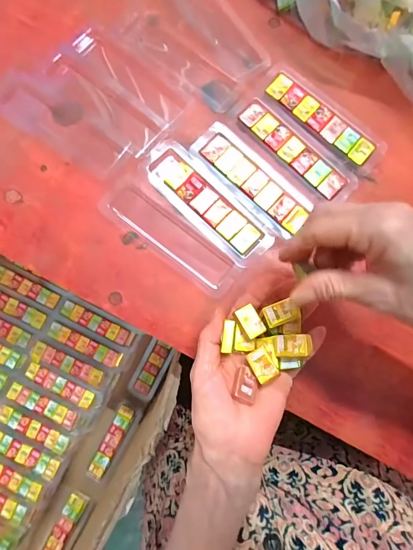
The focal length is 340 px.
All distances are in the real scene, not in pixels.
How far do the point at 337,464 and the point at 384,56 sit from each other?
0.395 m

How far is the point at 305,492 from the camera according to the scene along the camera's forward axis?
0.318 m

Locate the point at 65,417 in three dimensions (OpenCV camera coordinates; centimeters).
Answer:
(-22.9, 23.2, 54.7)

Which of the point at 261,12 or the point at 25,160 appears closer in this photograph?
the point at 25,160

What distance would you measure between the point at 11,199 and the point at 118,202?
96 mm

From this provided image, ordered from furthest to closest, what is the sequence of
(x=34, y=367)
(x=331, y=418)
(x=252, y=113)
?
1. (x=34, y=367)
2. (x=252, y=113)
3. (x=331, y=418)

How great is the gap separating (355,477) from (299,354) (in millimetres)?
170

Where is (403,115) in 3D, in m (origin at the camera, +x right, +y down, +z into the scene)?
(0.198, -0.160, 0.339)

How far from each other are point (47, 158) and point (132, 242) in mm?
113

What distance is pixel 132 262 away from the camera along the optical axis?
304 millimetres

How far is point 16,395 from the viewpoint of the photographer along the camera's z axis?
55.4 centimetres

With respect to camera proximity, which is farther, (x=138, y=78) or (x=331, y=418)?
(x=138, y=78)

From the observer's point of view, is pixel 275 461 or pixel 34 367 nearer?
pixel 275 461

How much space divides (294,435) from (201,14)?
1.539 feet

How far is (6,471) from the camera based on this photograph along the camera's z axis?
530 millimetres

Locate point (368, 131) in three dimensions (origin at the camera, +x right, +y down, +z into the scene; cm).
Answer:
(16.0, -14.2, 33.3)

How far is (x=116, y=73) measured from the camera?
1.075ft

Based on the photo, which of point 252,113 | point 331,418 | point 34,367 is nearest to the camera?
point 331,418

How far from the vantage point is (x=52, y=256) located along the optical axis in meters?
0.298

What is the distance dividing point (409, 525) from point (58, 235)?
0.405 meters

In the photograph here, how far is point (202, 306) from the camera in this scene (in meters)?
0.296

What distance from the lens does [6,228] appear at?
298mm

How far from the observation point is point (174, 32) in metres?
0.342
